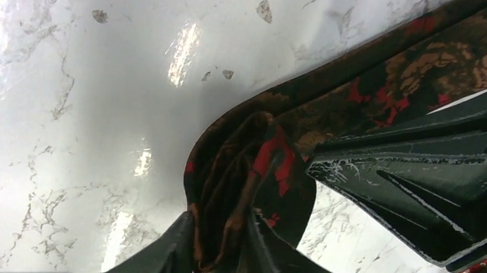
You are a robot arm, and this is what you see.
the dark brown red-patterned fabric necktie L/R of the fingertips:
right
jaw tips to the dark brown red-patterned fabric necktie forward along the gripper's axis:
0.096 m
